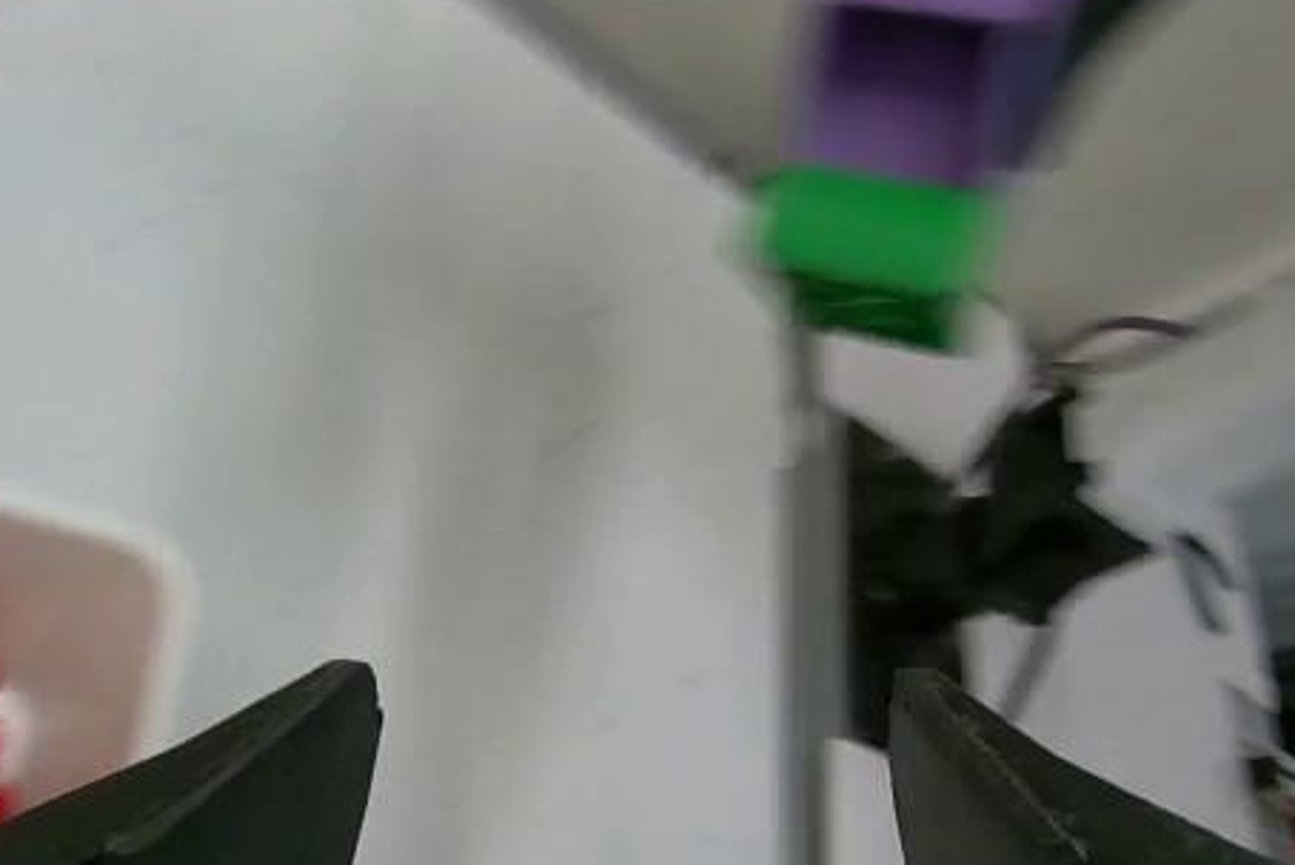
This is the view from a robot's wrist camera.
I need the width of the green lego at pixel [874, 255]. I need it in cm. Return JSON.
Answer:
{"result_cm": 3.0}
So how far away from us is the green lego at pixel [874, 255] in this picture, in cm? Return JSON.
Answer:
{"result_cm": 15.7}
